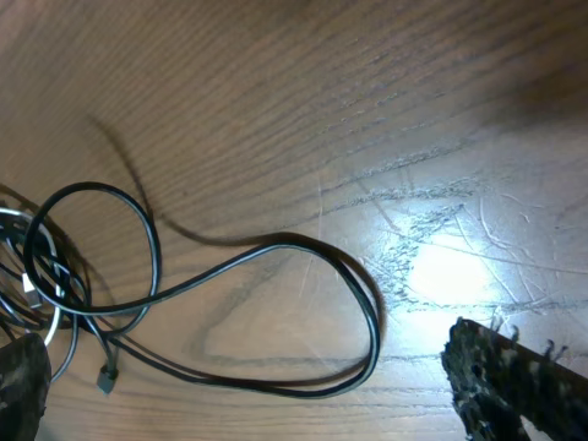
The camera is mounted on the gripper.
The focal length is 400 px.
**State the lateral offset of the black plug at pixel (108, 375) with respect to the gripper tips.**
106 mm to the left.

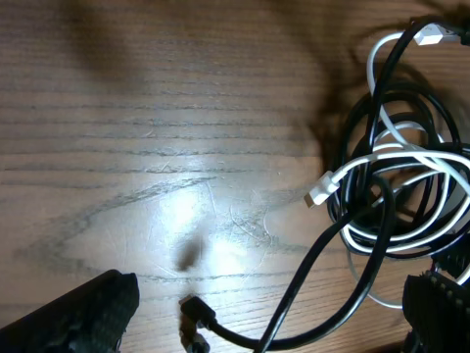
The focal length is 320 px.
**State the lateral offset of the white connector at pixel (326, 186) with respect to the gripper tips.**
31 mm to the right.

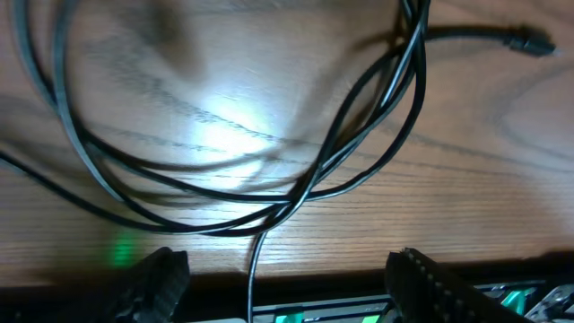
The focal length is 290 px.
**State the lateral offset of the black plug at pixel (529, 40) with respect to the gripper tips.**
129 mm to the right.

